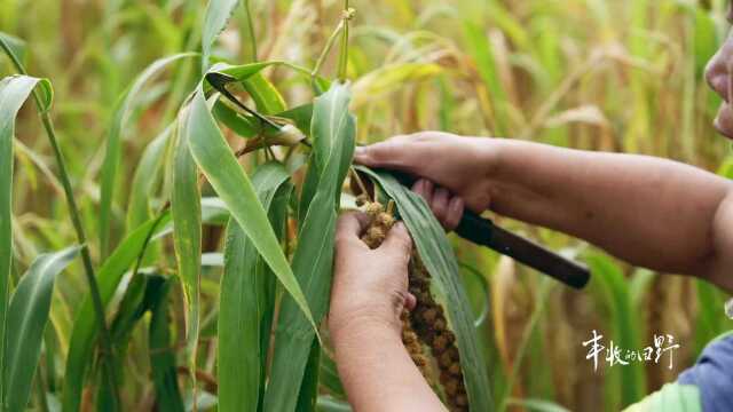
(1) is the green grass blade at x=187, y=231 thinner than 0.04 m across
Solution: Yes.
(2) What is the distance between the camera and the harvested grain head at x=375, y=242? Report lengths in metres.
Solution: About 1.64 m.
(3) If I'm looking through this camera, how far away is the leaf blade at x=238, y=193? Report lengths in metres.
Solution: About 1.54 m.
